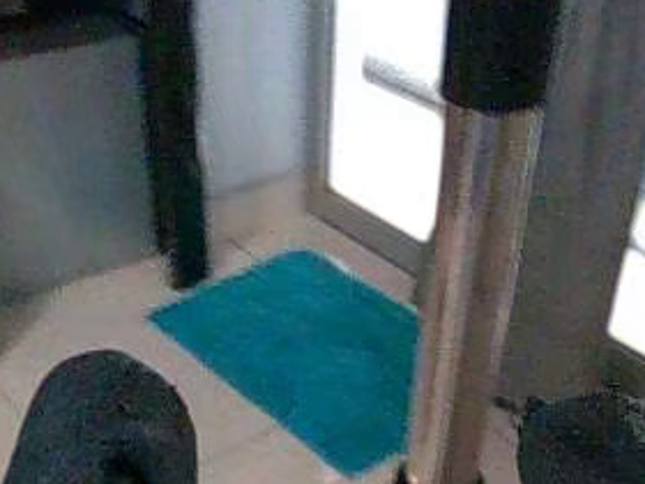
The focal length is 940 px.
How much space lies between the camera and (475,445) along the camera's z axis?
0.855 feet

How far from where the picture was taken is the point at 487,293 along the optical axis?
0.231 m

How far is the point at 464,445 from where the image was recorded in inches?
10.14

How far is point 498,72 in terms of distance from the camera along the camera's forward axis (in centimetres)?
19.6

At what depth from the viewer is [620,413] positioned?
93 mm

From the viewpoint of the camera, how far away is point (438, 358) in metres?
0.242
